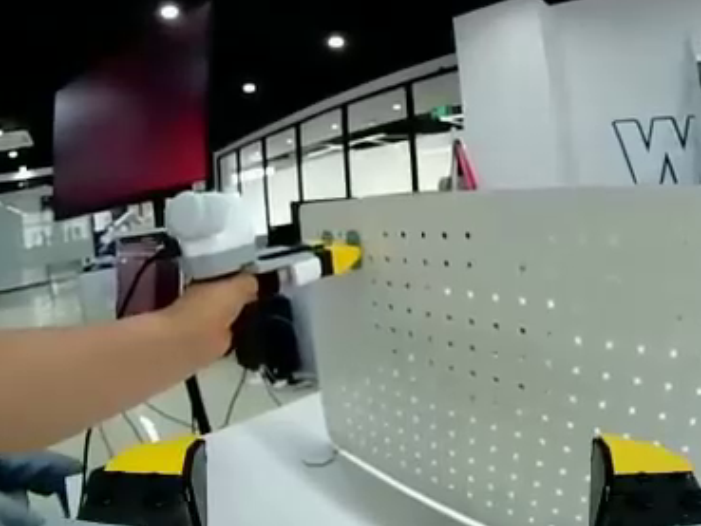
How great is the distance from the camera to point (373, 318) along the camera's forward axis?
450 mm

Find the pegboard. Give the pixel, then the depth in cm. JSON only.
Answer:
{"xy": [639, 357], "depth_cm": 22.6}

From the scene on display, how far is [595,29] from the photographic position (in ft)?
6.61

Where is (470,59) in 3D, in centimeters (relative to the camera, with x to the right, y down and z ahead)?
(84.0, -149.1, 256.7)

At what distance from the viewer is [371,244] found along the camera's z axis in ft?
1.42

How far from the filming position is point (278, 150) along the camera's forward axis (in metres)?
5.50

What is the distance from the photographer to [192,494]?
0.09 meters

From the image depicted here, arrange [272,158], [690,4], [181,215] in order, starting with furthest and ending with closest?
[272,158] → [690,4] → [181,215]

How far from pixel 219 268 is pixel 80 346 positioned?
0.14m

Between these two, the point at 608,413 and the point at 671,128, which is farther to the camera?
the point at 671,128

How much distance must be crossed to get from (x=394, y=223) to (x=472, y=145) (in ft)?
8.37

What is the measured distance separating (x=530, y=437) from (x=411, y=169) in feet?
13.12

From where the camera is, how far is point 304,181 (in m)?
5.31

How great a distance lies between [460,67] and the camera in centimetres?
263.9

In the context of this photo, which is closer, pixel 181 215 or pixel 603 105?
pixel 181 215

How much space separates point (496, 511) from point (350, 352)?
0.26 m

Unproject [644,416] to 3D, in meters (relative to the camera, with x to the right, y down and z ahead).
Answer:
(0.214, 0.117, 0.223)

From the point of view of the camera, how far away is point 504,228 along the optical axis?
30.4cm
